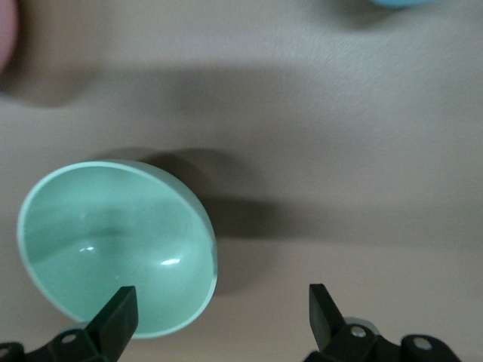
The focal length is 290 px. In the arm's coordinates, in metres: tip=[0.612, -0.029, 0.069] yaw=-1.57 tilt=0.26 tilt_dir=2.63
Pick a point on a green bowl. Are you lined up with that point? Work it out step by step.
Green bowl: pixel (106, 225)
Where the gripper would land: (241, 222)
Offset right in the picture ≈ -0.114 m
Offset up in the picture ≈ -0.004 m
Picture right, in the arm's axes = (cos(yaw), sin(yaw)) = (cos(-1.57), sin(-1.57)) = (0.001, -1.000)
Picture up, in the arm's axes = (-sin(yaw), cos(yaw)) = (1.000, 0.001)
Move = offset right * picture right + offset up * picture up = -0.114 * (0.001, -1.000) + (-0.004) * (1.000, 0.001) = (-0.004, 0.114) m
New position = tip + move = (0.612, -0.029) + (-0.004, 0.114) = (0.608, 0.085) m
Length of the move = sqrt((-0.004)^2 + 0.114^2) = 0.114 m
Lined up (within 0.02 m)? 0.114 >= 0.02, so no
